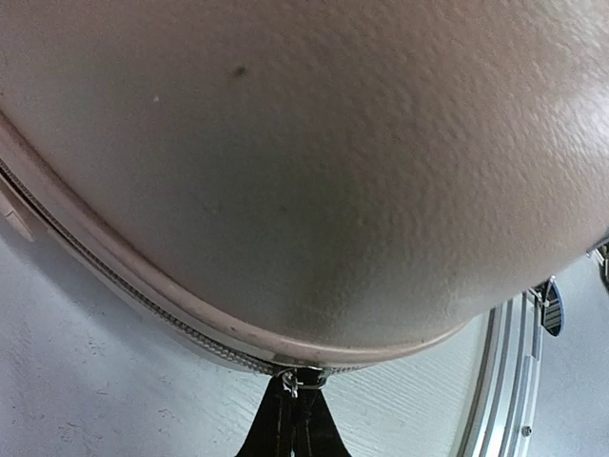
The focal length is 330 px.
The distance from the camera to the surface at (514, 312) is 30 cm.
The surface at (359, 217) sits 6 cm from the camera.
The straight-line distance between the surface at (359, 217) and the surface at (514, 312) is 35 cm.
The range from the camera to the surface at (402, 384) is 22 cm.
